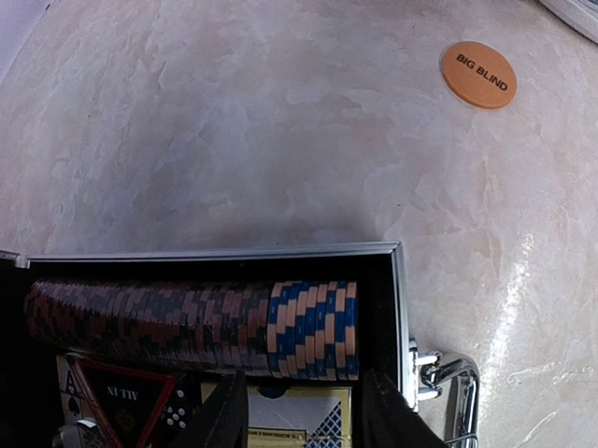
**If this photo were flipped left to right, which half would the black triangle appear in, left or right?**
right

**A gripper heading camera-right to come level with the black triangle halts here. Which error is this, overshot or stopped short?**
overshot

